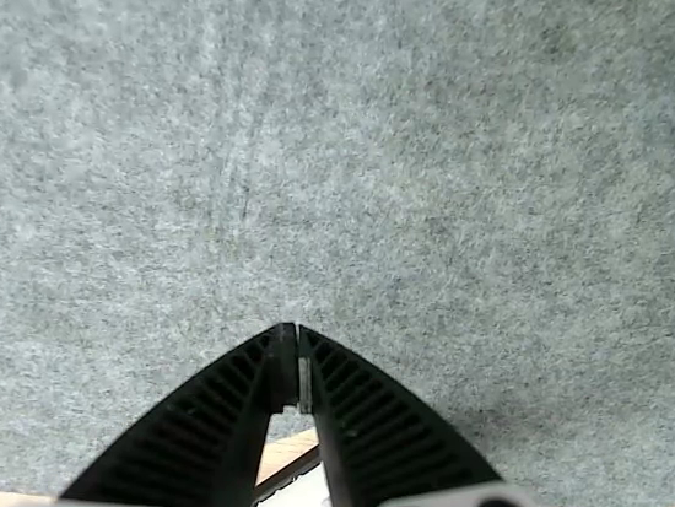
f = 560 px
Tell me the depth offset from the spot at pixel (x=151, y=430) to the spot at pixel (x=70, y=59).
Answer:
76 mm
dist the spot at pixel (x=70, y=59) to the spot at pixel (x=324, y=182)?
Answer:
88 mm
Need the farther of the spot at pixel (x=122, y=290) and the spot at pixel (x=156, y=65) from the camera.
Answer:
the spot at pixel (x=122, y=290)
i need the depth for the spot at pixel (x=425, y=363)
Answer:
242 mm
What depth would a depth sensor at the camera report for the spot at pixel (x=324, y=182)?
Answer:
194 mm
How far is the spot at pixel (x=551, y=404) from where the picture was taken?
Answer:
259 mm
